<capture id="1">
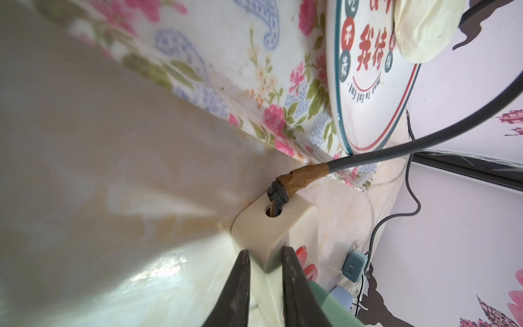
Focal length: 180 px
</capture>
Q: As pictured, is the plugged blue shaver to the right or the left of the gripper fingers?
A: right
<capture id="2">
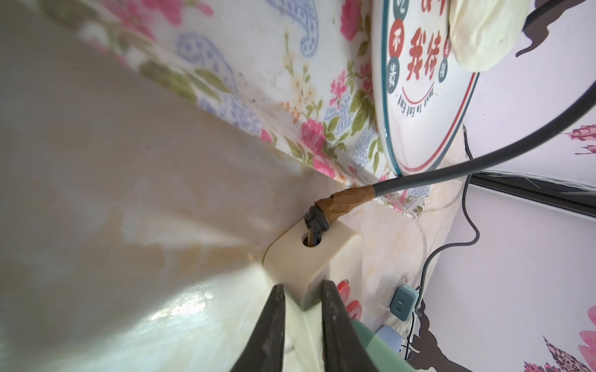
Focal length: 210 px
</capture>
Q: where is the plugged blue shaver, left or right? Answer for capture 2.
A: right
